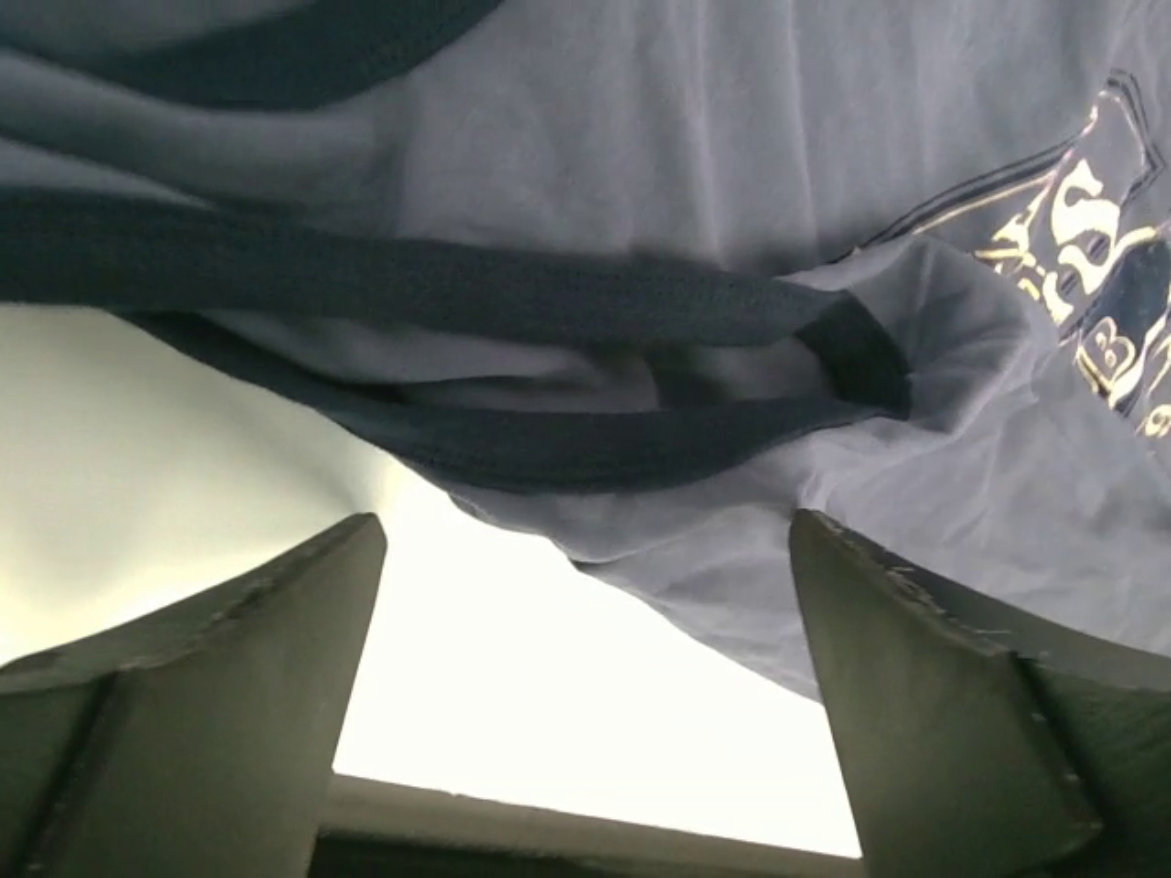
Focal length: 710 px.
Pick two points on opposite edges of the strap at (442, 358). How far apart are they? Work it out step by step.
True span ≈ 15.9 cm
Edge pixels: (135, 323), (905, 413)
Span in pixels = √((905 - 135)² + (413 - 323)²) = 775 px
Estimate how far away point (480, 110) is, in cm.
12.6
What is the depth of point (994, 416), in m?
0.22
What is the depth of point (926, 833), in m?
0.09
